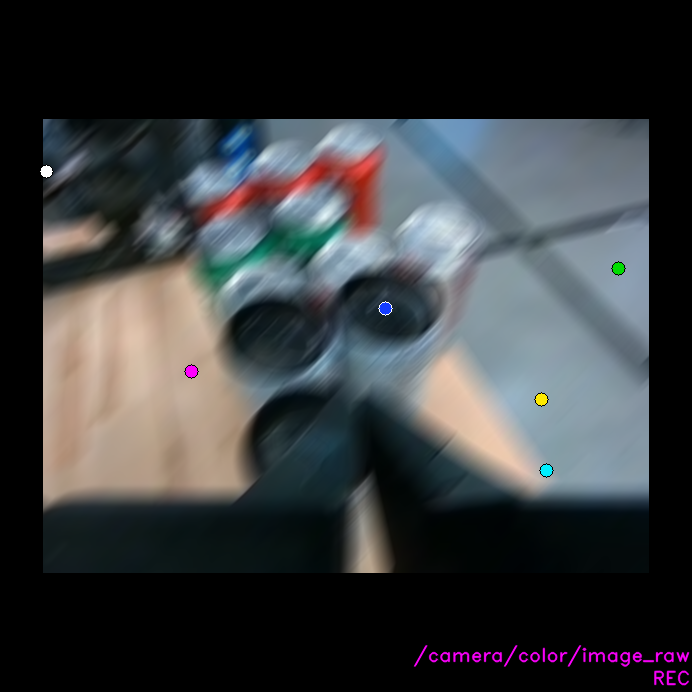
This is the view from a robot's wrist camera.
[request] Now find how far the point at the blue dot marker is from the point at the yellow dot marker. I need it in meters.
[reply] 1.42 m
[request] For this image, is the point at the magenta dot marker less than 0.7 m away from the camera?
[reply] yes
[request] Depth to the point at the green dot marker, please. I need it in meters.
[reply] 1.85 m
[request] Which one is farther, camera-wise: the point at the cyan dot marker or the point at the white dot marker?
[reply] the point at the cyan dot marker
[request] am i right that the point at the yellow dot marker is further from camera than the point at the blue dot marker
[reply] yes
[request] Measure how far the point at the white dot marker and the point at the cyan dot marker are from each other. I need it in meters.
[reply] 1.42 m
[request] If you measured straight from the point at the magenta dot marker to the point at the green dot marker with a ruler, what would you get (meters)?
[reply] 1.96 m
